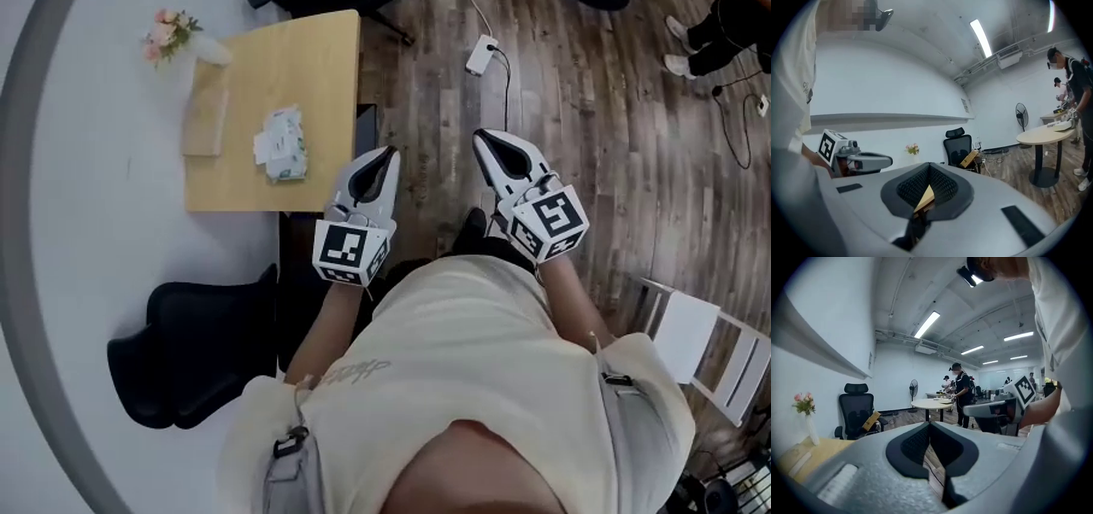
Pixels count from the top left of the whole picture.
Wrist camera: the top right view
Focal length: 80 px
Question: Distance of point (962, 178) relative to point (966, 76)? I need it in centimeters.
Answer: about 350.4 cm

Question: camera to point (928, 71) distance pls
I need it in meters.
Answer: about 1.662 m

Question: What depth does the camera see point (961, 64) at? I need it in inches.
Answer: about 85.9 in

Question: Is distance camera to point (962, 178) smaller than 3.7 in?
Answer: yes

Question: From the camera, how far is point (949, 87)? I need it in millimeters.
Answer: about 2183 mm

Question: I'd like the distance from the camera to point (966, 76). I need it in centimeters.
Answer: about 253.6 cm

